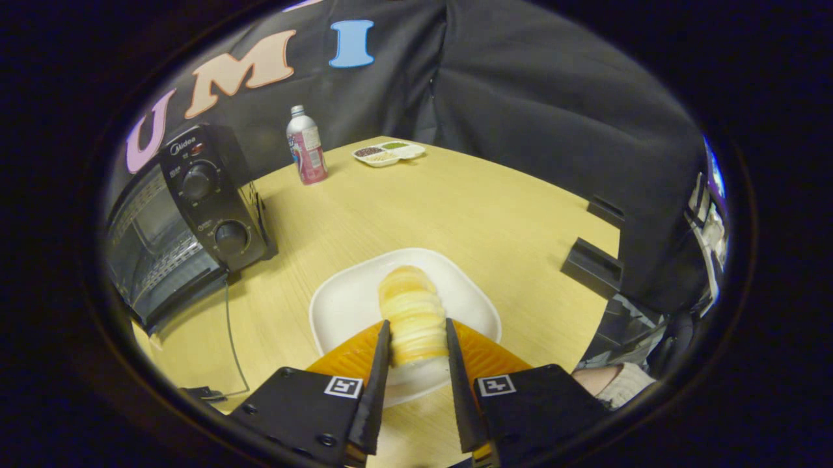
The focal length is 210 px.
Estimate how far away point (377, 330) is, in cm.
12.7
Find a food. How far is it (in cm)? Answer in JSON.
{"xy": [409, 301], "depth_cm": 15.0}
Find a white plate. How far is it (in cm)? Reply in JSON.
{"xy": [345, 312], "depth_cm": 16.3}
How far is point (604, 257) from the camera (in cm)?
16.1
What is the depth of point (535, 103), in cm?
51.7
